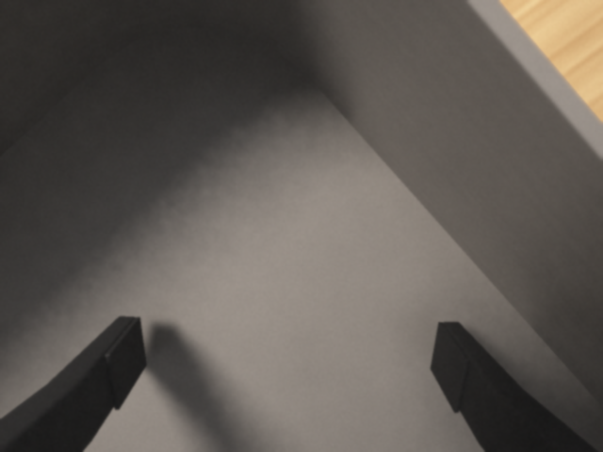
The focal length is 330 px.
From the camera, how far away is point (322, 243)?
0.090 meters

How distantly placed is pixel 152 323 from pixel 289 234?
0.148ft

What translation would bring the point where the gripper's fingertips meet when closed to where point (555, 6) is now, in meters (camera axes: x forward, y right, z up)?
(0.007, 0.075, 0.093)

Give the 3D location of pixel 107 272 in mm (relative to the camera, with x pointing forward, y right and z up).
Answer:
(89, -53, -13)

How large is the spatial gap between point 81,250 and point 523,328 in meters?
0.125

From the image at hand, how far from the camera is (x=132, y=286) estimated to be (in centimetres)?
9.0

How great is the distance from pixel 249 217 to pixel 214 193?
0.037 ft

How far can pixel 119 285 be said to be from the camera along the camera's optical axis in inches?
3.52

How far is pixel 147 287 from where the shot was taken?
9.0cm

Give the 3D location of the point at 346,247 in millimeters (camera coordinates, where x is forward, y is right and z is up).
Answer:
(91, 12, -6)

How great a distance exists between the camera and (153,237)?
0.089 meters

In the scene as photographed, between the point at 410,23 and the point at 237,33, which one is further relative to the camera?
the point at 237,33

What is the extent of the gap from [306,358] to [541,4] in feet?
0.392

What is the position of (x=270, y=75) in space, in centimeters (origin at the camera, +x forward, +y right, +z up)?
(8.8, -0.8, 4.0)

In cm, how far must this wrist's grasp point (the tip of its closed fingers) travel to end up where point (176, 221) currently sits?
4.5

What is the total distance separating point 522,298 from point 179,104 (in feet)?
0.335

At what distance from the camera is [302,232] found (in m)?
0.090

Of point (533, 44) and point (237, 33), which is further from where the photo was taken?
point (237, 33)

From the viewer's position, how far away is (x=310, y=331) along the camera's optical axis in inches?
3.60

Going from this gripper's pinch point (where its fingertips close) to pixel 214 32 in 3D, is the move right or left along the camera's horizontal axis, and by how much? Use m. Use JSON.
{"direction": "left", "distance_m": 0.020}

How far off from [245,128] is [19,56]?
50 mm

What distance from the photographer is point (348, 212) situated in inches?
3.56

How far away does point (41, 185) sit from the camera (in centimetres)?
8.8
